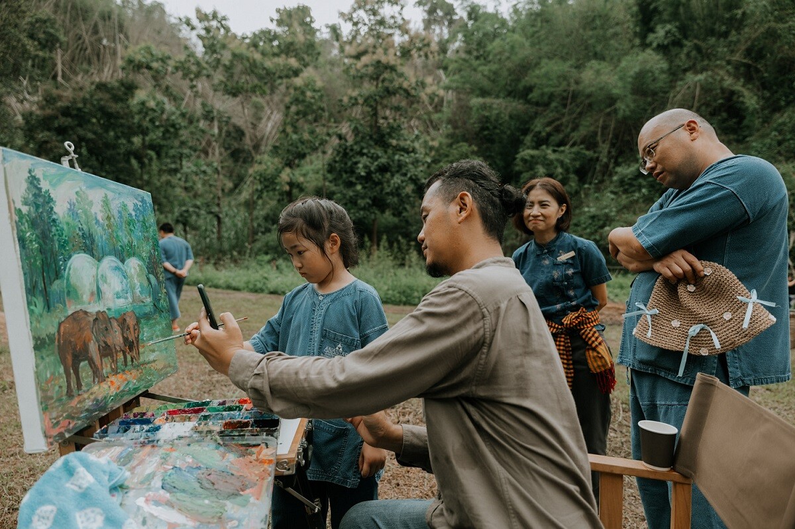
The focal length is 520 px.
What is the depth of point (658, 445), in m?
1.642
